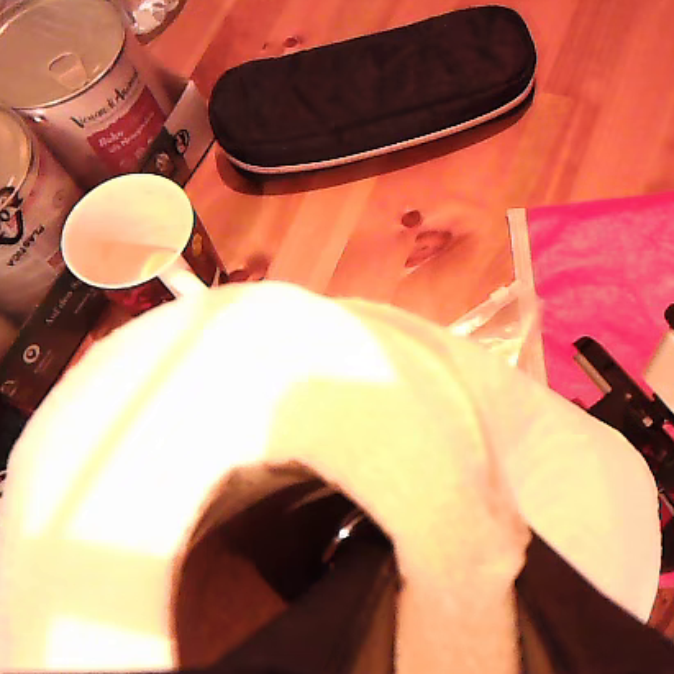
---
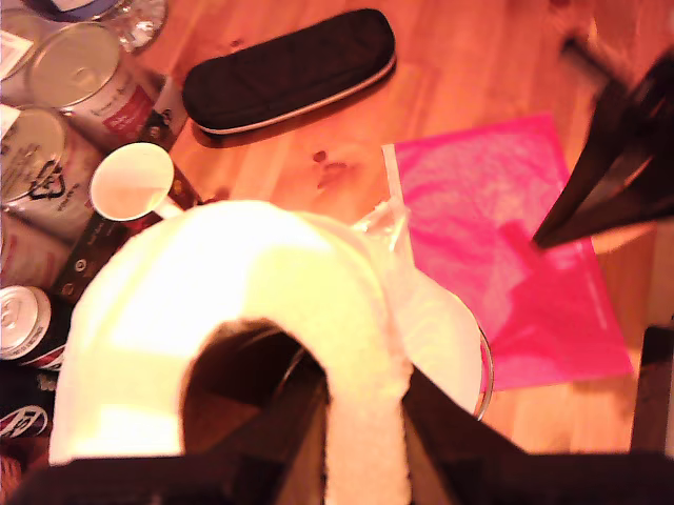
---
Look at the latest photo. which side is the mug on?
left
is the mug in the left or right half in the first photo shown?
left
